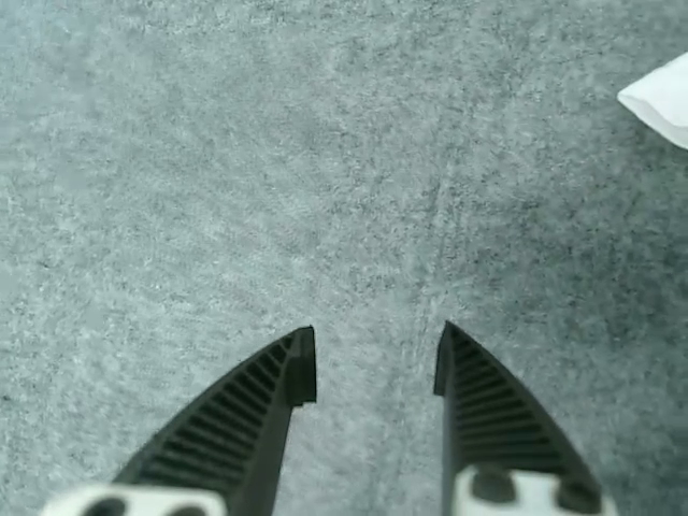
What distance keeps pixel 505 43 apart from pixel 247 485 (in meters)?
0.214

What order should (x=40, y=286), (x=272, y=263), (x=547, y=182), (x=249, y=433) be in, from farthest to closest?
1. (x=40, y=286)
2. (x=272, y=263)
3. (x=547, y=182)
4. (x=249, y=433)

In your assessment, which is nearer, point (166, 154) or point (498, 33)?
point (498, 33)

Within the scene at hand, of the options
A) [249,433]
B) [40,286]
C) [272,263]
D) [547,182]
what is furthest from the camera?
[40,286]

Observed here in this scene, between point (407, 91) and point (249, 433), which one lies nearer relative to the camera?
point (249, 433)

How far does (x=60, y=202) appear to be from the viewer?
0.270 metres

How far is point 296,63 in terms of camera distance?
24.3 cm

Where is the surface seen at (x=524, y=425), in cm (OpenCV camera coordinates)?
(3.4, 3.1, 9.2)

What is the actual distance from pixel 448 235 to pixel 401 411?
0.082m

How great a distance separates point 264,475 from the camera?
9.5 centimetres

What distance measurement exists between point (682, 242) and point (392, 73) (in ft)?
0.474

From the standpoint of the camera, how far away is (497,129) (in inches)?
8.61

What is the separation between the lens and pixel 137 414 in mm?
248

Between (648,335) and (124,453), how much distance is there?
0.251 meters

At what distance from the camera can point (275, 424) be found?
104mm

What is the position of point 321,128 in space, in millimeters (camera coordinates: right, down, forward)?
(-10, -64, 237)

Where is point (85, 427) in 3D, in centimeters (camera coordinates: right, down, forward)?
(-13.4, 8.8, 25.5)

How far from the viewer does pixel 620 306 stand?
20.2 centimetres

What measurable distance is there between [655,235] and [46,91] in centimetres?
32.0

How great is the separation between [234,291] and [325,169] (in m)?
0.075

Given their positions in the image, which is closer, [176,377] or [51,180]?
[176,377]

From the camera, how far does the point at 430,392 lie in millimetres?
216

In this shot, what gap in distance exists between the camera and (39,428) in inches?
10.28
